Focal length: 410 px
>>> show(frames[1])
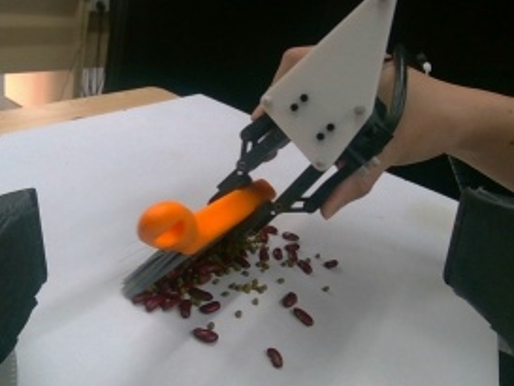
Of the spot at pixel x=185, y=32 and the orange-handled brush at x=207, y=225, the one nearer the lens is the orange-handled brush at x=207, y=225.
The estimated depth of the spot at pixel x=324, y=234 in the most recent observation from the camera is 16.9 inches.
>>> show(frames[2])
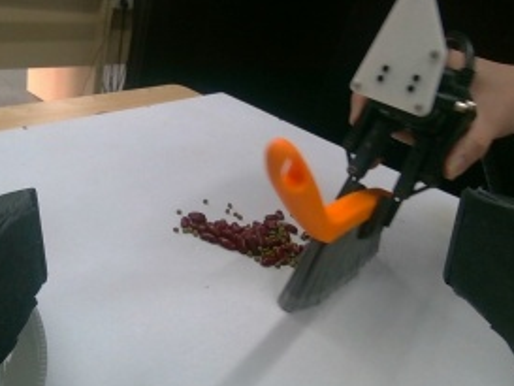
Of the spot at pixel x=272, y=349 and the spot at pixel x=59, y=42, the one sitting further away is the spot at pixel x=59, y=42.
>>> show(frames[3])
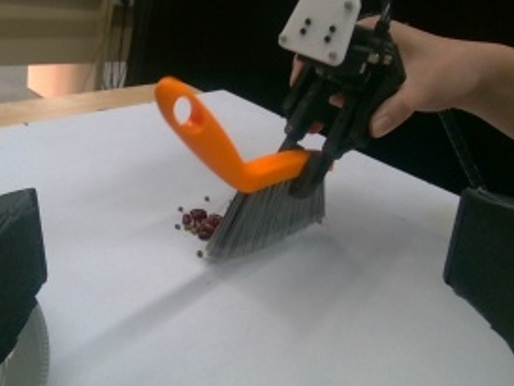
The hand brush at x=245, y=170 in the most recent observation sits 11.2 inches from the camera.
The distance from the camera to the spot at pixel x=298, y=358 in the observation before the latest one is 10.6 inches.
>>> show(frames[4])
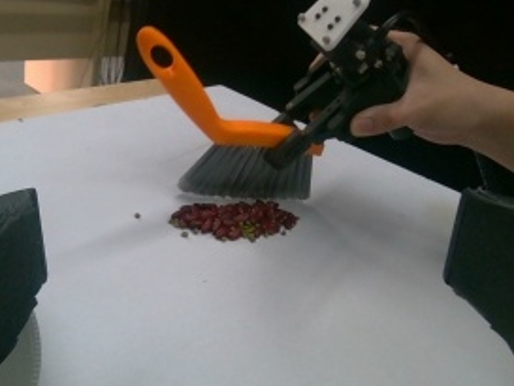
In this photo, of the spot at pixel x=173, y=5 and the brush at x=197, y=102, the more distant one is the spot at pixel x=173, y=5.
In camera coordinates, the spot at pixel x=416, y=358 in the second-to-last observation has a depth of 11.9 inches.
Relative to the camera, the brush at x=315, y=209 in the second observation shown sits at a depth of 10.3 inches.
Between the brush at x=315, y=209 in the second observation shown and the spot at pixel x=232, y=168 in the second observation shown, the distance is 9.5 inches.
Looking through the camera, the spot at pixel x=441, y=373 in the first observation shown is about 11.9 inches away.
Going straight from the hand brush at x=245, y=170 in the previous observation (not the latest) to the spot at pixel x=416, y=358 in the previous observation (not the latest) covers 7.1 inches.
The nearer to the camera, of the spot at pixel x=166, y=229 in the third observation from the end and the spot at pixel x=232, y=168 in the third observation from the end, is the spot at pixel x=166, y=229 in the third observation from the end.
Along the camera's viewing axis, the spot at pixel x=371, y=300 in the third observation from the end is 13.7 inches out.
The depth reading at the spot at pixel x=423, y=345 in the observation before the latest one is 12.5 inches.
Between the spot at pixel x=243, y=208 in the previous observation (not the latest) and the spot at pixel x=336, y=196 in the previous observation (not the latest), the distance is 8.2 inches.
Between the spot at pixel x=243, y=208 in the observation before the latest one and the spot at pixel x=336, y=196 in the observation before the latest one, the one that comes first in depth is the spot at pixel x=243, y=208 in the observation before the latest one.
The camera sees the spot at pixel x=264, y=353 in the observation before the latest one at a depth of 10.3 inches.
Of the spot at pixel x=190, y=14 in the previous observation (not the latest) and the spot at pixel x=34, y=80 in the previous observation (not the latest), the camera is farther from the spot at pixel x=34, y=80 in the previous observation (not the latest).
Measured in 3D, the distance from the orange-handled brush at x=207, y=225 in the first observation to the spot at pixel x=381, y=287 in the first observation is 7.5 inches.
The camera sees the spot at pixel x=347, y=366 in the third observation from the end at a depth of 10.9 inches.
